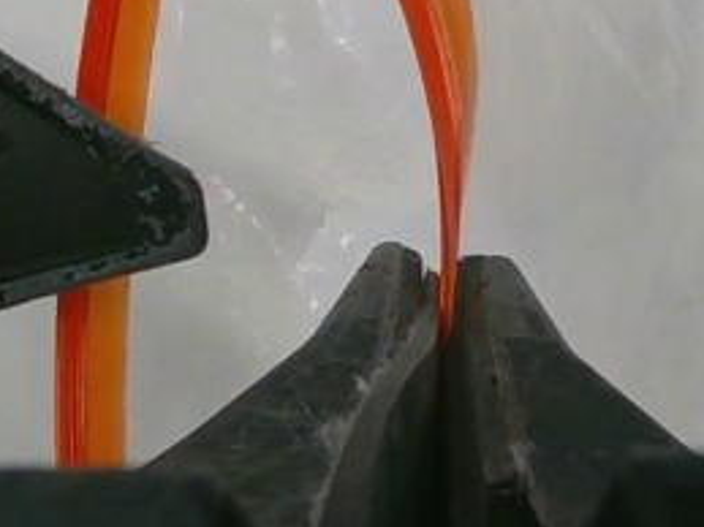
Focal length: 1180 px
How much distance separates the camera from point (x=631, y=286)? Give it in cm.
37.1
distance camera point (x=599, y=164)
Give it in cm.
37.9
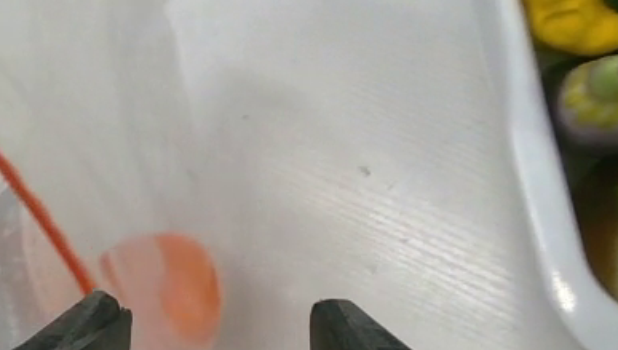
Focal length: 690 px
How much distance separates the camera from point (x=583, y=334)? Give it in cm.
24.8
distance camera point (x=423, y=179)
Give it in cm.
42.7
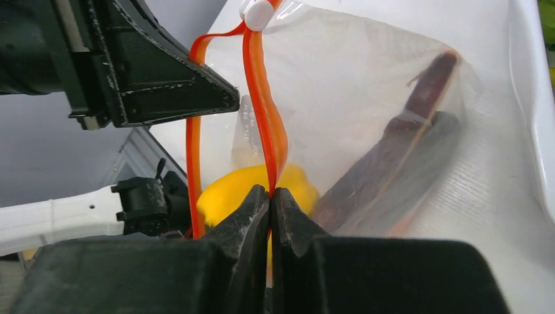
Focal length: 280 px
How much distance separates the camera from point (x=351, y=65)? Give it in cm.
44.6
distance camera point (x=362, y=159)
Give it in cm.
40.5
